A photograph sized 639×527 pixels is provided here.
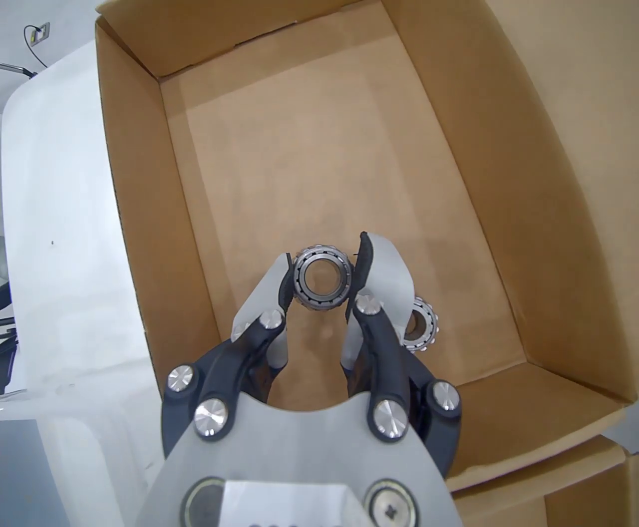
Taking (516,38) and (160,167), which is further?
(160,167)

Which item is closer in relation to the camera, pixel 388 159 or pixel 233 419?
pixel 233 419

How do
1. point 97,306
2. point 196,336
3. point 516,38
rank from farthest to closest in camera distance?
1. point 97,306
2. point 196,336
3. point 516,38

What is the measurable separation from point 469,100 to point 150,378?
0.295m

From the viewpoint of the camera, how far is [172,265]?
0.149m

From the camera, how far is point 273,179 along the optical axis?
0.178 meters

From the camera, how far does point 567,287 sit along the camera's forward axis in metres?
0.111

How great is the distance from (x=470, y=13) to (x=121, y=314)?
309 millimetres

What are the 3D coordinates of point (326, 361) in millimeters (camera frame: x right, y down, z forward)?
(9, 74, 165)

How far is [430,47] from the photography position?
0.481 feet

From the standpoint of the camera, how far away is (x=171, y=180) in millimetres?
176

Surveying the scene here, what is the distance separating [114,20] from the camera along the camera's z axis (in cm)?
14.0

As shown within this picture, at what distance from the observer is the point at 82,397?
189 mm

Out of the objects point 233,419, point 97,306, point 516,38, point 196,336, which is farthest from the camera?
point 97,306

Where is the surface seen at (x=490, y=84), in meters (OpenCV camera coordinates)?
(0.094, -0.090, 0.118)

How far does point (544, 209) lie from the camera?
0.112 meters

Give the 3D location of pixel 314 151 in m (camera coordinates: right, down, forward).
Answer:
(0.001, -0.076, 0.175)

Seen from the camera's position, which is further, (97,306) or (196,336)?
(97,306)

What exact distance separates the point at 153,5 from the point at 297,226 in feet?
0.571

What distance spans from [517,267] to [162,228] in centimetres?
22.1

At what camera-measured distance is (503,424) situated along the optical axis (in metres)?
0.111

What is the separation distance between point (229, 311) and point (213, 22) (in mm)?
211

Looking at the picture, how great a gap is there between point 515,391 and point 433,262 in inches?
3.47
